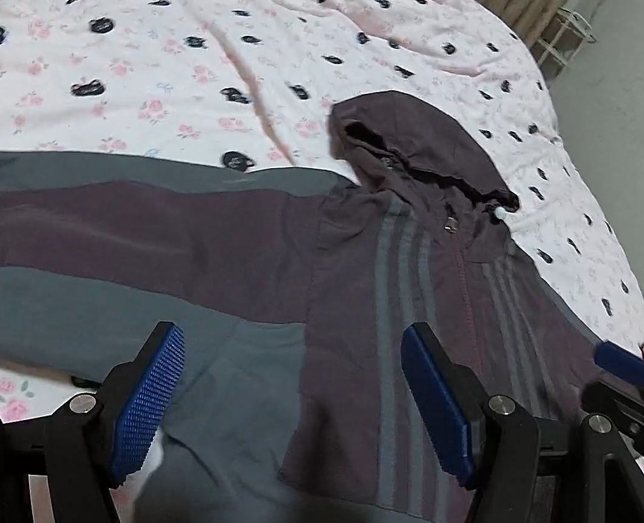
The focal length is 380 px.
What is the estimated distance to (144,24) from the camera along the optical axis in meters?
0.359

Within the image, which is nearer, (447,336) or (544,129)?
(447,336)

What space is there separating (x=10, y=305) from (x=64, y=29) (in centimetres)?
35.8

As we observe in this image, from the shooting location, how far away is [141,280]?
16.2cm

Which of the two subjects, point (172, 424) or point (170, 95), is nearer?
point (172, 424)

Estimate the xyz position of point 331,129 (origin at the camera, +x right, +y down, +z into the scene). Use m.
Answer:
(0.011, -0.134, 0.366)

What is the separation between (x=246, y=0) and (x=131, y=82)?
0.394m

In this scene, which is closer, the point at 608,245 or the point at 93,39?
the point at 93,39

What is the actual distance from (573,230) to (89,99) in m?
0.682

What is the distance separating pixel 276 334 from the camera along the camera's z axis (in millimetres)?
184

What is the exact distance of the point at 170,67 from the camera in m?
0.318

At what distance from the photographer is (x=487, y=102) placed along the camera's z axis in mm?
659

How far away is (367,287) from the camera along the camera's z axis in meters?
0.239

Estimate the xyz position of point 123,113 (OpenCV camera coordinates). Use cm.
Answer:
(-15.7, -11.7, 25.2)

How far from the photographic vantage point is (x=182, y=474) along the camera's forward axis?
0.120 metres

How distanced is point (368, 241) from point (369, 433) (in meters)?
0.138

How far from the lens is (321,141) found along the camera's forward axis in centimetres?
34.5

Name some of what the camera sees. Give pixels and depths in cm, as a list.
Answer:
- bed cover (105, 3): 36.1 cm
